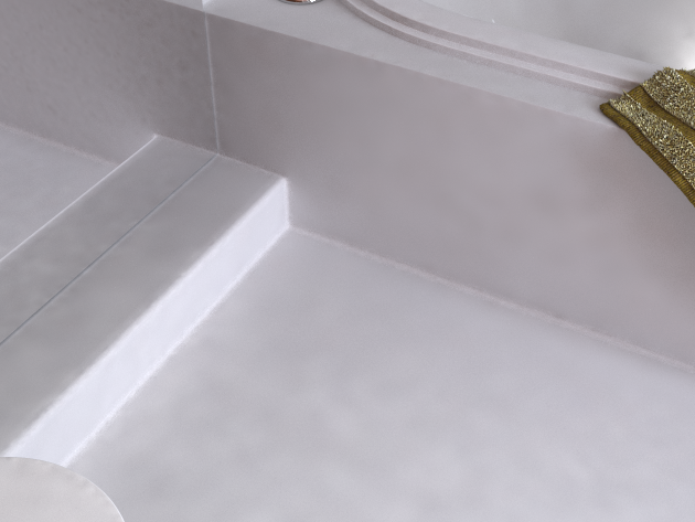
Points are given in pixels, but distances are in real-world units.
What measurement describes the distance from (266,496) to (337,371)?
28cm

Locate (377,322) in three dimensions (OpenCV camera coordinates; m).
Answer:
(0.06, 0.12, 1.85)

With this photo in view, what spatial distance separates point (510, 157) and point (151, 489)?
80 centimetres

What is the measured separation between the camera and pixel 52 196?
162cm

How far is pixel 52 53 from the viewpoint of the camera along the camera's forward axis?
150cm

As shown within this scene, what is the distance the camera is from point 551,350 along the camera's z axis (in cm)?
179

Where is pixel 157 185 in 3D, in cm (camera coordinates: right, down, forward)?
(-36, -14, 187)

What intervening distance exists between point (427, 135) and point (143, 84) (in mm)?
506

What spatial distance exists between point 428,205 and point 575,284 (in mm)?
309

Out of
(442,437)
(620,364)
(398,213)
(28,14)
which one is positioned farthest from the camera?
(398,213)

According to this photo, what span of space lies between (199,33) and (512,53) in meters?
0.59

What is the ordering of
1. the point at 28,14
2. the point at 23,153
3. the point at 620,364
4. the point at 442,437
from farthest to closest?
the point at 620,364 → the point at 442,437 → the point at 23,153 → the point at 28,14

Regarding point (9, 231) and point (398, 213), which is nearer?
point (9, 231)

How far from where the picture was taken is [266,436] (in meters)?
1.65

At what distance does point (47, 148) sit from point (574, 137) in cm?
84

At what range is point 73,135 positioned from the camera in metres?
1.61

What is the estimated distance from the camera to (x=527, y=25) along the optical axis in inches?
94.4

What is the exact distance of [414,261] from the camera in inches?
76.4

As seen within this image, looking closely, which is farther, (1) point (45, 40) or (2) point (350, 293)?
(2) point (350, 293)

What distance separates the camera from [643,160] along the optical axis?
5.08 feet

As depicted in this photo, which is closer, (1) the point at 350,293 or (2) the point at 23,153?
(2) the point at 23,153

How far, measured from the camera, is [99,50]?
159 centimetres

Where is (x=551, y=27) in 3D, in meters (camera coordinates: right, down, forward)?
(0.51, -0.58, 2.39)
